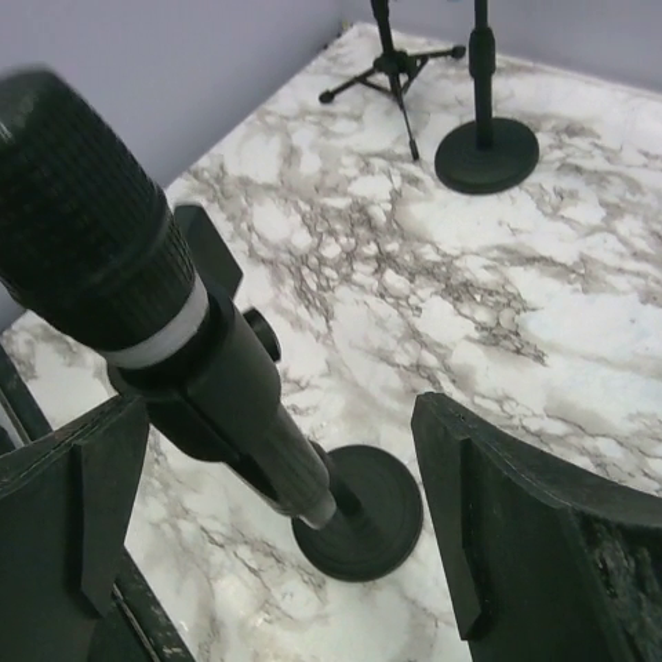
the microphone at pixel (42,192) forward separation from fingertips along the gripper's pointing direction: 1 centimetre
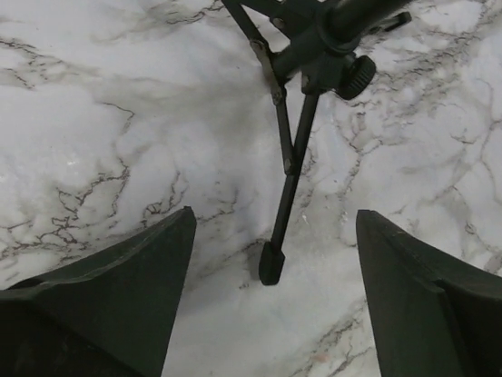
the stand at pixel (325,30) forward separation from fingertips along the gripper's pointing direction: 5 centimetres
